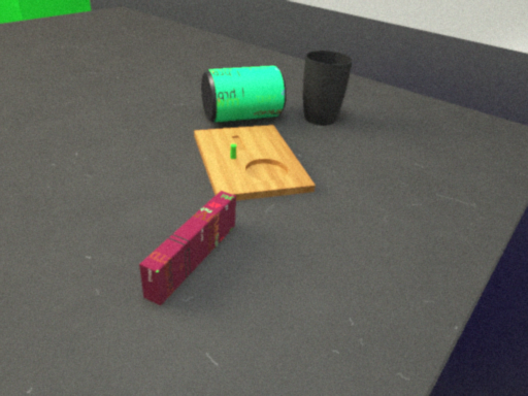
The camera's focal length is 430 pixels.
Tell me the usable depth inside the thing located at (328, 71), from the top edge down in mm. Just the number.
92

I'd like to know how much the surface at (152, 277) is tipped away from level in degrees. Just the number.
90

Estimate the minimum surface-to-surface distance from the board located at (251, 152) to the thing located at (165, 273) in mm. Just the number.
33

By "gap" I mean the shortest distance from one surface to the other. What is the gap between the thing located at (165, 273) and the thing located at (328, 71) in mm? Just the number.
269

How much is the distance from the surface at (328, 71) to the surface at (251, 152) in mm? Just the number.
163

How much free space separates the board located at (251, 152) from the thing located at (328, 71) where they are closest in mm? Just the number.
64

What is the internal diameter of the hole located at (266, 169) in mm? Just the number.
52

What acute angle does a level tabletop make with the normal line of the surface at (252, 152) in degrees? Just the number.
90

